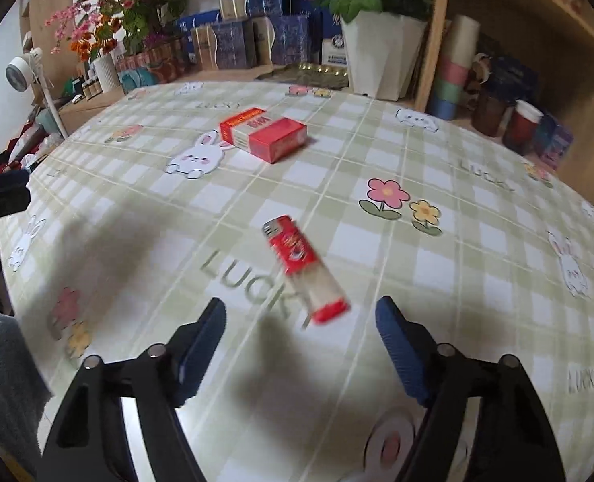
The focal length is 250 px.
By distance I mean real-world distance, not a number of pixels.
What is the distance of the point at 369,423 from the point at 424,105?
1.565ft

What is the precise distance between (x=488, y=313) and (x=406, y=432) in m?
0.109

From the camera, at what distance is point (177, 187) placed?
22.7cm

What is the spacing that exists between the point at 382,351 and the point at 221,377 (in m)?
0.099

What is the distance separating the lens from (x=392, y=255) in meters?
0.178

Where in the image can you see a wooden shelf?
(546,17)

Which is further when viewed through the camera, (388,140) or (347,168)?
(388,140)

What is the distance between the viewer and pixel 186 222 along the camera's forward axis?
0.198 metres

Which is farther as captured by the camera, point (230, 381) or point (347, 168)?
point (347, 168)

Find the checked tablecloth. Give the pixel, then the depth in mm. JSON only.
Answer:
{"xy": [141, 230], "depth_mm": 194}

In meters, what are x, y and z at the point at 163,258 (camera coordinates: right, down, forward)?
(-0.106, 0.014, 0.176)

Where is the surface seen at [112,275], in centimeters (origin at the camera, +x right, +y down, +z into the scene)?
(-15.6, 3.0, 16.6)

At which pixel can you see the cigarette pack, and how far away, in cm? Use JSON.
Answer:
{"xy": [264, 134], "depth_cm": 23.7}

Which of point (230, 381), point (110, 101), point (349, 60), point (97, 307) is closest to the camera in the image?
point (230, 381)

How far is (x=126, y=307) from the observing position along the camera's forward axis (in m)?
0.150

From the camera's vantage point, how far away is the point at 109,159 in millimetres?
277

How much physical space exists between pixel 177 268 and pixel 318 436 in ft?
0.492

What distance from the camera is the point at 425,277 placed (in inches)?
6.51

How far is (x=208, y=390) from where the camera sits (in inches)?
4.78

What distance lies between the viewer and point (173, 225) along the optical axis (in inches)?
7.76
